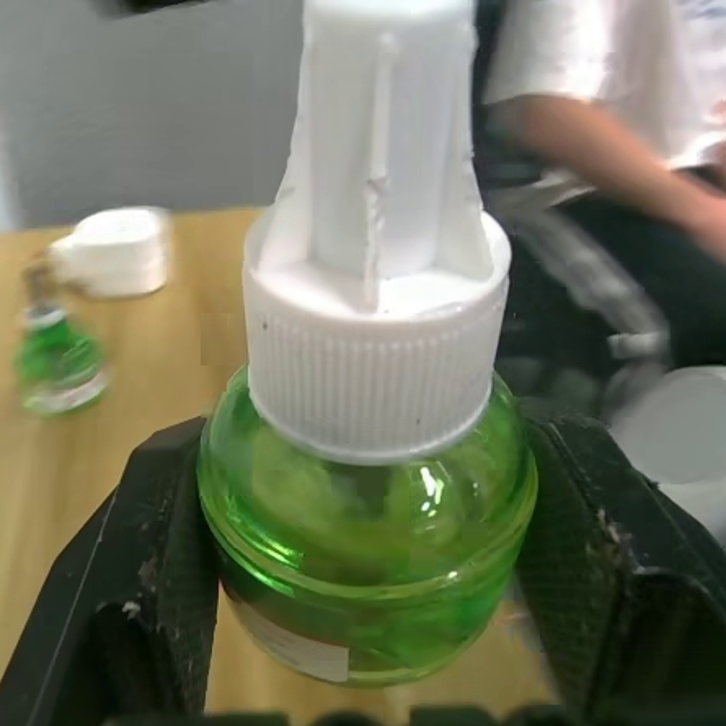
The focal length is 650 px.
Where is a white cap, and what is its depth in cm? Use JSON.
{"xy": [376, 270], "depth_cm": 5.9}
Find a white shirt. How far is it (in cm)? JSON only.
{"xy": [661, 64], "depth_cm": 82.8}
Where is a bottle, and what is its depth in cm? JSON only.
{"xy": [367, 472], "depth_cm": 6.7}
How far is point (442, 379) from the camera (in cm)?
6.2
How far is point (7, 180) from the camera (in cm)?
69.5
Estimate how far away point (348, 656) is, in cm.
7.6
